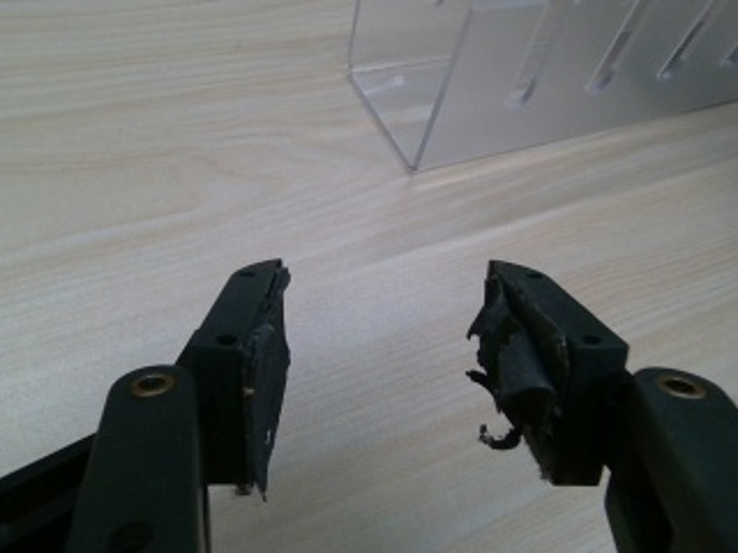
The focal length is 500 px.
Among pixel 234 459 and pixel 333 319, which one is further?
pixel 333 319

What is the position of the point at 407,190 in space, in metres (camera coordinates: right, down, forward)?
(0.015, -0.034, 0.200)

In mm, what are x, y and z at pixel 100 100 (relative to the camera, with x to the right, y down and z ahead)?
(-109, -72, 197)

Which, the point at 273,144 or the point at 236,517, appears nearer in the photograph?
the point at 236,517

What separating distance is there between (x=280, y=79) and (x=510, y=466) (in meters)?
0.182

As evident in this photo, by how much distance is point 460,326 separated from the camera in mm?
171

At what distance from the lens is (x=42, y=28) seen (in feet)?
0.702

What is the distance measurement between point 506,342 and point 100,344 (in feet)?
0.385

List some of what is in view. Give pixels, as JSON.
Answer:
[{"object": "clear rack", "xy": [499, 81]}]

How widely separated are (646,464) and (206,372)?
6.1cm

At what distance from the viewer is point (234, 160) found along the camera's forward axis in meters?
0.193

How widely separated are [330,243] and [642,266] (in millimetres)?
123

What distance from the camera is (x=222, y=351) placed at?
0.074 meters

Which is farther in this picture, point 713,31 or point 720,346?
point 713,31

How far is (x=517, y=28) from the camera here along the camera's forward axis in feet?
0.521

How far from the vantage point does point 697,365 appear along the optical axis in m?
0.181

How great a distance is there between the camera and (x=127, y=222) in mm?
169

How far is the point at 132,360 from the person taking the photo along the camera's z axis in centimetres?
14.4
